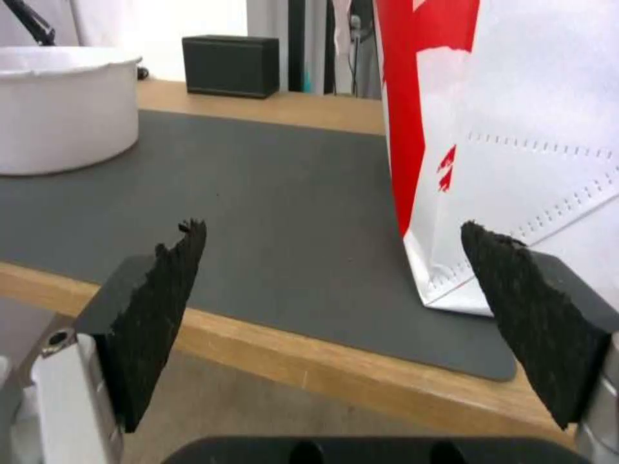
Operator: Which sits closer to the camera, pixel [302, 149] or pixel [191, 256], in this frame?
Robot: Pixel [191, 256] is closest.
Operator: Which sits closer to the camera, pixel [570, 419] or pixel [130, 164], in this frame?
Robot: Pixel [570, 419] is closest.
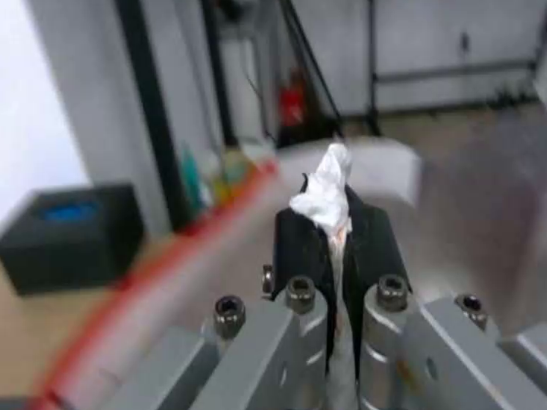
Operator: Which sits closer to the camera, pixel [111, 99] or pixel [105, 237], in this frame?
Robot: Pixel [105, 237] is closest.
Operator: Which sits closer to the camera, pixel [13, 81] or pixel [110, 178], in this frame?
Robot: Pixel [13, 81] is closest.
